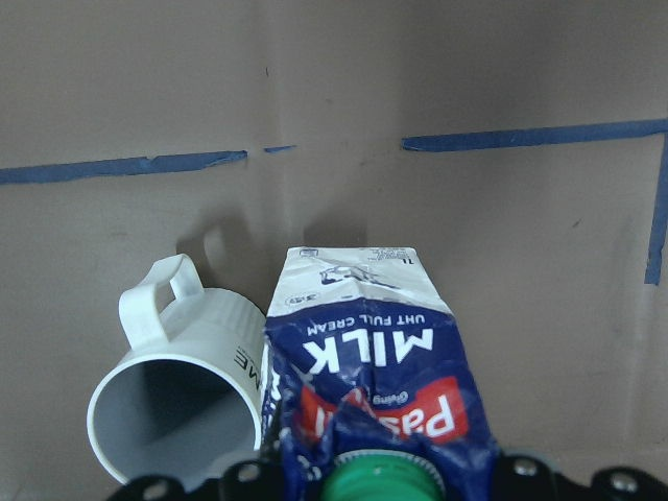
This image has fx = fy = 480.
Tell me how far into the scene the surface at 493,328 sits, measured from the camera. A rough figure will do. Close to 32 cm.
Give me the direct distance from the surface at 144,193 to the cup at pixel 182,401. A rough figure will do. Approximately 13 cm.
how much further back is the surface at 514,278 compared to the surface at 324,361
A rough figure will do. That's about 16 cm.
